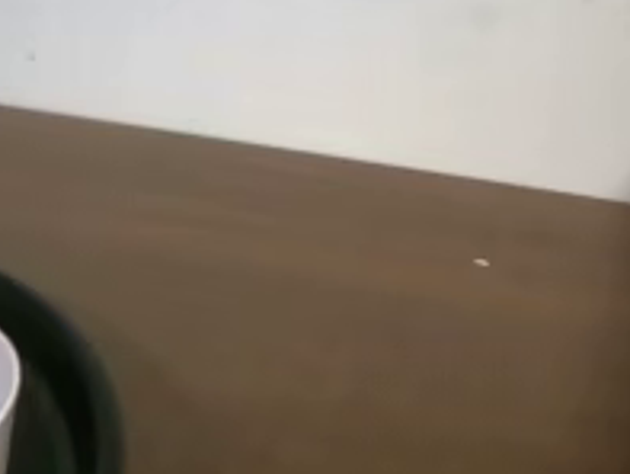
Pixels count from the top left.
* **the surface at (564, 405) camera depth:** 0.418 m
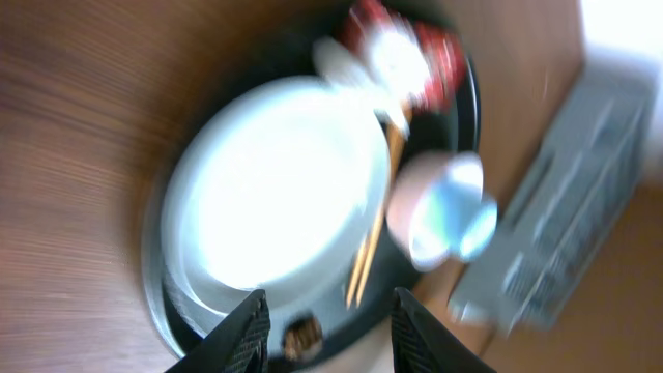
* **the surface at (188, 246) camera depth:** 0.218 m
